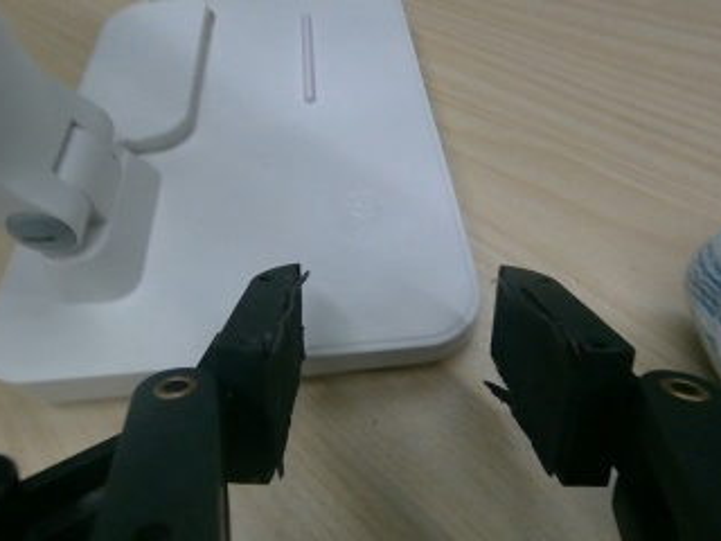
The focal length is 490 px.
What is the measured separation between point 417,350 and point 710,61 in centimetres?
16.6

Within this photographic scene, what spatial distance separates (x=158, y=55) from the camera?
0.19 metres

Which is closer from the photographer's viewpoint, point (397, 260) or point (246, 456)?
point (246, 456)

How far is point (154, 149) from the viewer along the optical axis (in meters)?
0.17

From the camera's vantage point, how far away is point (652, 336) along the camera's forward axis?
0.399ft

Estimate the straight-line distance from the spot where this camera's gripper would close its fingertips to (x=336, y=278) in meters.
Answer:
0.01

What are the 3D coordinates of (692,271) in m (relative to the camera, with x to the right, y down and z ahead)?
(0.074, 0.000, 0.109)

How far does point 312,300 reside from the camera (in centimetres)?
10.8

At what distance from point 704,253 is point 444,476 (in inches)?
2.91

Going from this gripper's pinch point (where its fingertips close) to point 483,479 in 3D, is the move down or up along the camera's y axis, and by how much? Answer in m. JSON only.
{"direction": "down", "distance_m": 0.039}

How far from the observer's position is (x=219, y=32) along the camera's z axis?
0.20 meters

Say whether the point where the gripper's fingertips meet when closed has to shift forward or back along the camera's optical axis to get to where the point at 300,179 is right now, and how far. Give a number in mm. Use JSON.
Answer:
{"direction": "forward", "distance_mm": 38}

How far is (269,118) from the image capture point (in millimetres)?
169

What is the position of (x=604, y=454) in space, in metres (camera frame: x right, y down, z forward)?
(0.035, 0.027, 0.071)

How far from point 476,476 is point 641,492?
0.05m

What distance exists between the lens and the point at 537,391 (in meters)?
0.08

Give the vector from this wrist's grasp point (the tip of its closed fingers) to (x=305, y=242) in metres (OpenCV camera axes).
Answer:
(-0.022, -0.014, 0.012)

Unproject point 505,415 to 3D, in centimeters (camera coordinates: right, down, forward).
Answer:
(3.4, 3.4, 11.3)

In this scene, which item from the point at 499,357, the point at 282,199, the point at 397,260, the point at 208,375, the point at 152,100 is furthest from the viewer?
the point at 152,100

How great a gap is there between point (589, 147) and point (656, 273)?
0.05m

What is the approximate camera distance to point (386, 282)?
11.7cm

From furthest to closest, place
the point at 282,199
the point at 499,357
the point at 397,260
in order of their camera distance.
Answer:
the point at 282,199 > the point at 397,260 > the point at 499,357

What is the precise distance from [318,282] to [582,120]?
117 millimetres

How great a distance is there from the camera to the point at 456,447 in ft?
0.36

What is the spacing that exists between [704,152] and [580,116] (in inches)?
1.56

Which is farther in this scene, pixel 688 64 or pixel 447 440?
pixel 688 64

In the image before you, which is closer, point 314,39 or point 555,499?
point 555,499
